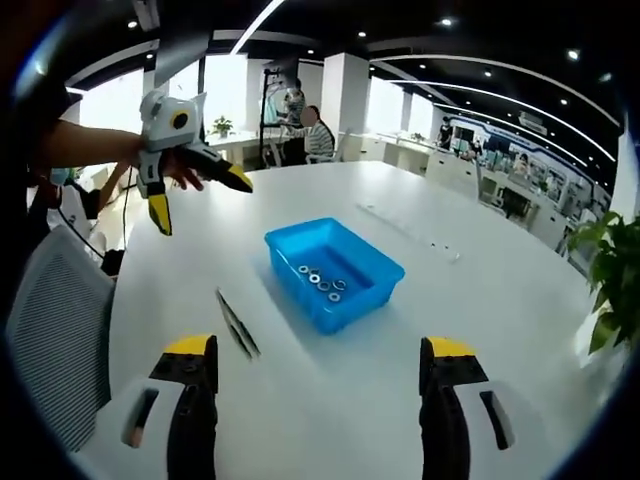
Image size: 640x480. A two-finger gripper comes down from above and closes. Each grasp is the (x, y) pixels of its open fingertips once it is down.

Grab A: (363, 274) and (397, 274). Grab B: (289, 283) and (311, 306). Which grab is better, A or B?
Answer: A

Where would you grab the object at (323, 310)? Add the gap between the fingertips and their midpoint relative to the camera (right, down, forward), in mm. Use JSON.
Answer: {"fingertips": [[283, 302], [315, 287]], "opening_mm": 46, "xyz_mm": [-26, 60, 246]}

